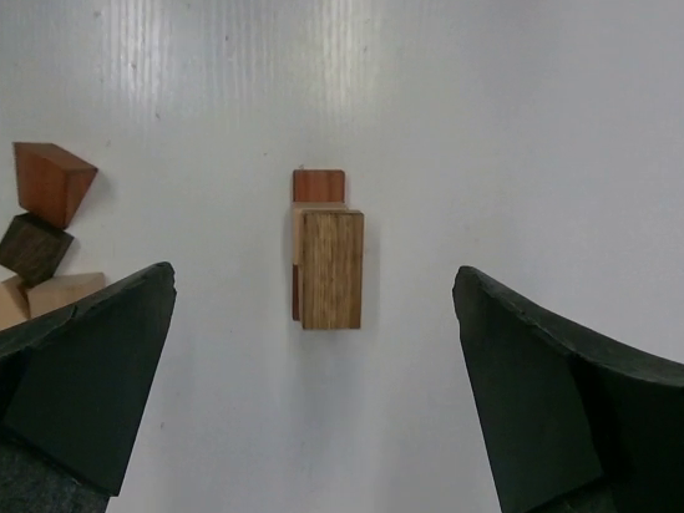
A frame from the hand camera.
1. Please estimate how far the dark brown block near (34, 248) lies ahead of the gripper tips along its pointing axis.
Approx. 0.077 m
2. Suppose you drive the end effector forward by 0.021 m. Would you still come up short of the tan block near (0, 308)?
Yes
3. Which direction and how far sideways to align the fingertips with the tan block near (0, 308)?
Left by 0.171 m
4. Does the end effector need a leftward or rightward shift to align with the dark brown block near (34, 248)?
Left
